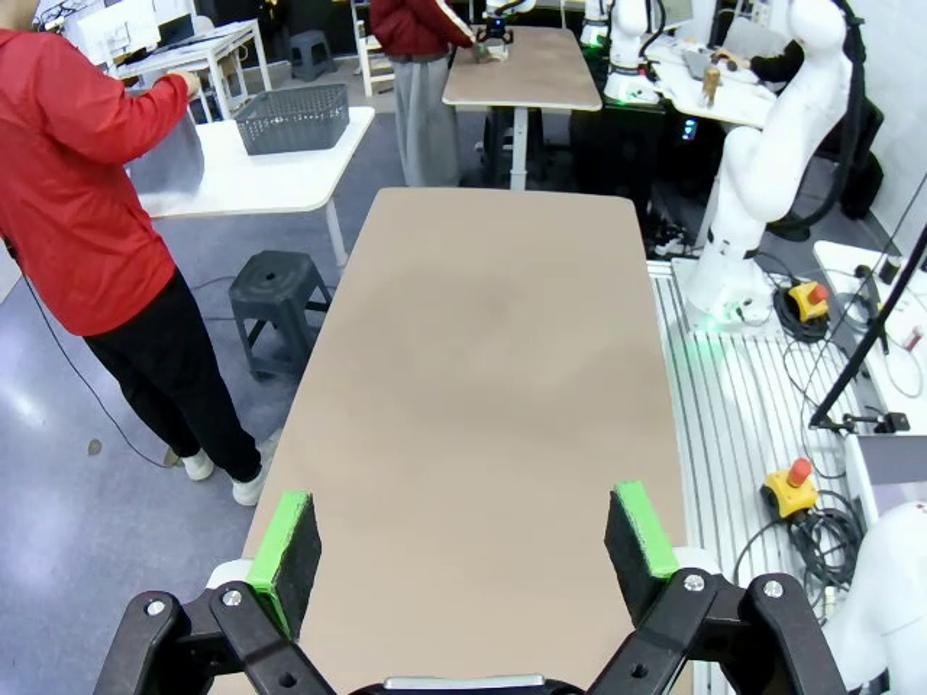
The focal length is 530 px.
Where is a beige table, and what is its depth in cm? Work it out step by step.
Position in the image: (478, 364)
Edges: (279, 443), (673, 431)
Size in the image = √((673 − 279)² + (443 − 431)²) = 394 px
True size ≈ 59.7 cm
Depth = focal length × true size ÷ size in the image = 530 × 59.7 ÷ 394 = 80.3 cm
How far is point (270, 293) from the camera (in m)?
1.644
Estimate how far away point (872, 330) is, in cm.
64.6
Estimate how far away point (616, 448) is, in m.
0.736
